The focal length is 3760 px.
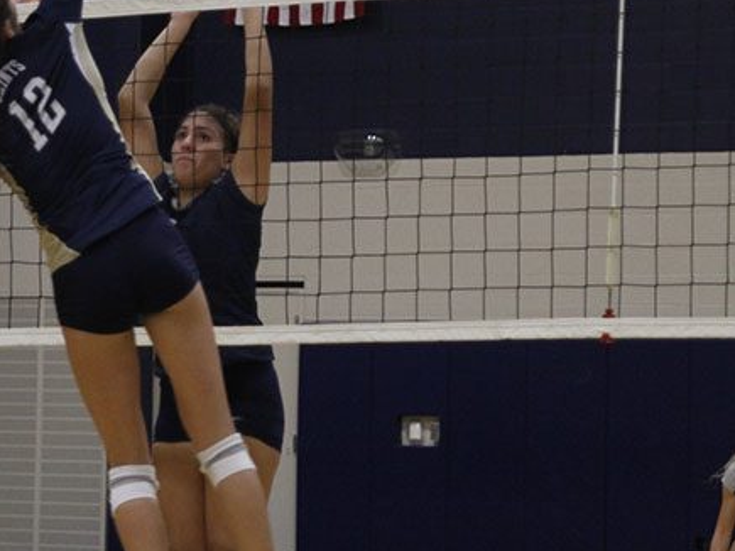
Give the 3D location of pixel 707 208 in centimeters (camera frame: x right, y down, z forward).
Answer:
(243, -48, 2704)

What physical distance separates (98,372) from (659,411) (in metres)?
18.8

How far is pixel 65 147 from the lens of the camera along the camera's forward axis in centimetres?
886

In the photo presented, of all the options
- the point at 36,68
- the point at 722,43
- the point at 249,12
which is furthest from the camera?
the point at 722,43

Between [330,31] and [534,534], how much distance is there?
168 inches

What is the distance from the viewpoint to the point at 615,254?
2730 cm

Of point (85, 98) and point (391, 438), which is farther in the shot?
point (391, 438)

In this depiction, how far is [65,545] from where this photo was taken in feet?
101

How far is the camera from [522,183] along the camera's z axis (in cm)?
2847

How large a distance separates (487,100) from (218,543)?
16.7 metres

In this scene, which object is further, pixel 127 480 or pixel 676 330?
pixel 676 330

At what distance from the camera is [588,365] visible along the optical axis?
91.6ft

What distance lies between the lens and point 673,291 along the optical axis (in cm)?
2763

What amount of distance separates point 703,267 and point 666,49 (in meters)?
1.57

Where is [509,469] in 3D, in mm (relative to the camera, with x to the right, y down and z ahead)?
(1068, 1457, 28406)

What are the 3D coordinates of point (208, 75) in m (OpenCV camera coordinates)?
(-1.27, -1.61, 30.17)

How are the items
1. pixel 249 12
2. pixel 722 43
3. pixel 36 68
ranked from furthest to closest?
pixel 722 43 > pixel 249 12 > pixel 36 68

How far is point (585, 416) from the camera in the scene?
1103 inches

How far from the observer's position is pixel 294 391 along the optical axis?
29591 millimetres

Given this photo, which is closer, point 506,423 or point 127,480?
point 127,480

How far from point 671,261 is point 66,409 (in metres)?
5.81

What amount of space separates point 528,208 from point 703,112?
5.89 ft

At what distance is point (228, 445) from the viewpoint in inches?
358
